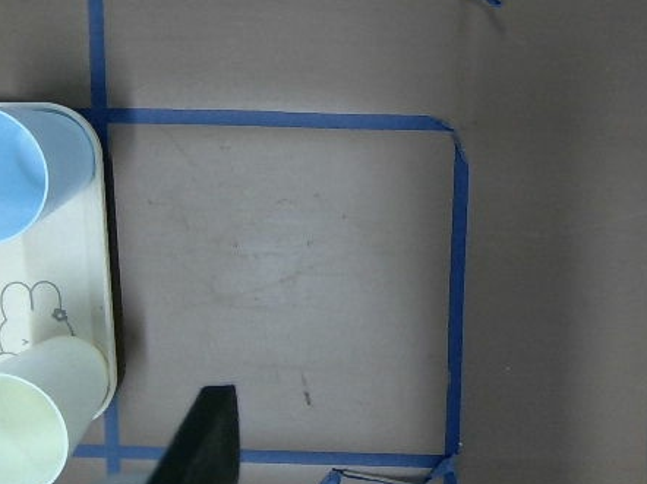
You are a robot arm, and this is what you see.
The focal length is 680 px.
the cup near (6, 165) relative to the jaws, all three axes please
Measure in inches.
10.6 inches to the left, 0.7 inches up, 11.1 inches forward
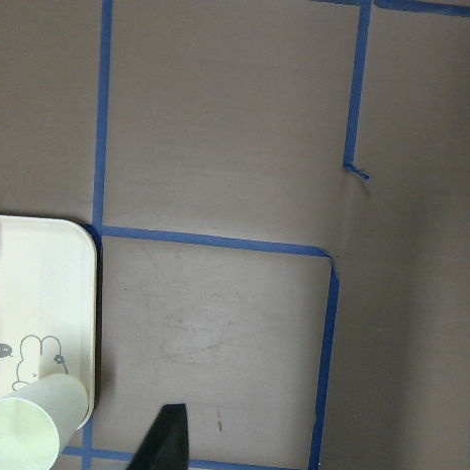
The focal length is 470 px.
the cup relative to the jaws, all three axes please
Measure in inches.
11.3 inches to the left, 6.3 inches down, 11.1 inches forward
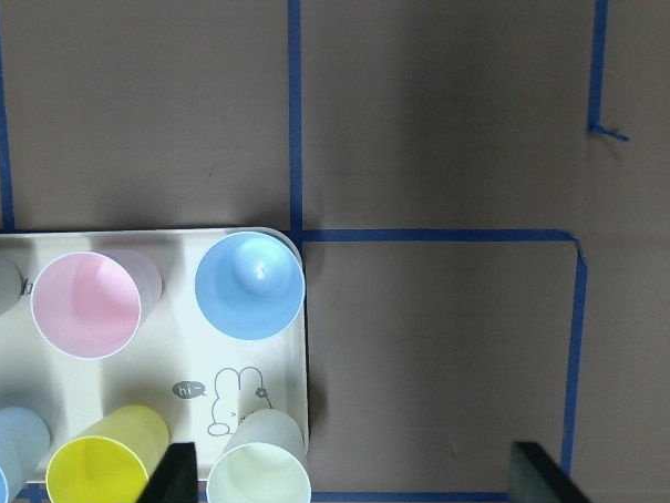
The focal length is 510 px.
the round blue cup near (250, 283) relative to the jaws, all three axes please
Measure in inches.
2.8 inches to the left, 0.5 inches up, 10.9 inches forward
